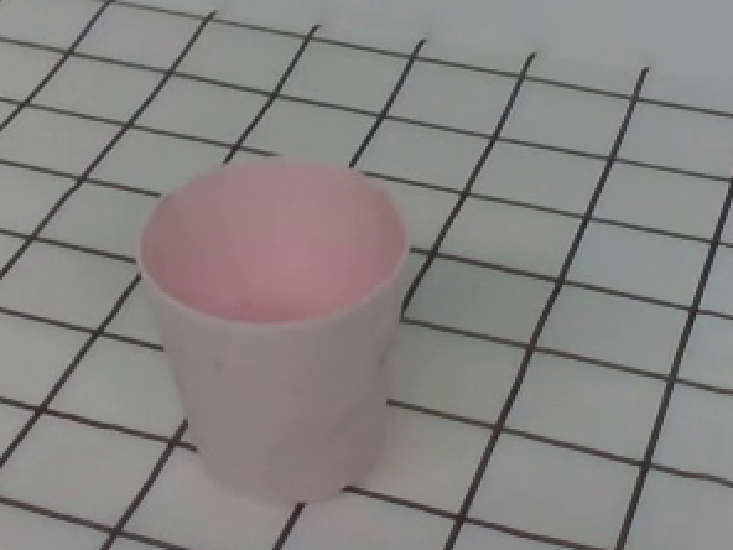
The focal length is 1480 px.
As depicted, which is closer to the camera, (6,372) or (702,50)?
(6,372)

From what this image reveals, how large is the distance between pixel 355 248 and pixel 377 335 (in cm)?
3.9

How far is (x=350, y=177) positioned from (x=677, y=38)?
22.8cm

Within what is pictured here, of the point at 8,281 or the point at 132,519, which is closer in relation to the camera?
the point at 132,519

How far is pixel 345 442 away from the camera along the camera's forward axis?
446 mm

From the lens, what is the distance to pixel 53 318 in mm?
515

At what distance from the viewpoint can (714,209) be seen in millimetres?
556

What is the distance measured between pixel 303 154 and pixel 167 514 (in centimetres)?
18.7

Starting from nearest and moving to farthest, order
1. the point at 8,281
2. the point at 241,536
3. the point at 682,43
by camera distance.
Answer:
1. the point at 241,536
2. the point at 8,281
3. the point at 682,43

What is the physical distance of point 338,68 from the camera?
24.83 inches

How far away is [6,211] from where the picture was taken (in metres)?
0.561

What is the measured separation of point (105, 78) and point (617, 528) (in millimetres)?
306

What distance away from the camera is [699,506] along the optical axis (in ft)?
1.471

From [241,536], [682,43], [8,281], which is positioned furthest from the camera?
[682,43]

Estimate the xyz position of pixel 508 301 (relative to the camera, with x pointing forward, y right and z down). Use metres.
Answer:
(0.518, 0.050, 0.009)

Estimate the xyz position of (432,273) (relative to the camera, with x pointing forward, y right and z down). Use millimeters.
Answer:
(530, 23, 0)

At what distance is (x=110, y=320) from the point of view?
1.686 feet

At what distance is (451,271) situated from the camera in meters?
0.531

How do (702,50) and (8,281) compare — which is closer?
(8,281)

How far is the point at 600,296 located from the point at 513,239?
0.042m

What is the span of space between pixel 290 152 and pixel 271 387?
191 mm

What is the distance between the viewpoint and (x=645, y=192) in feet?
1.850

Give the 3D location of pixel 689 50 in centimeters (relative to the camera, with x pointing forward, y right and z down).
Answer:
(61.5, 13.2, -9.1)
